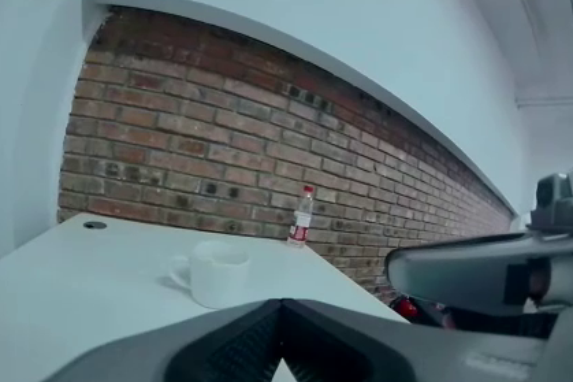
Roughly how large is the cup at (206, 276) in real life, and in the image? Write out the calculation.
True size ≈ 11.0 cm
Edge pixels: (197, 302), (219, 243)
Size in pixels = sqrt((219 - 197)^2 + (302 - 243)^2) = 63 px
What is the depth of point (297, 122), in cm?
73.2
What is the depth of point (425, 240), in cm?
121.8
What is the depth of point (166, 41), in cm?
51.9
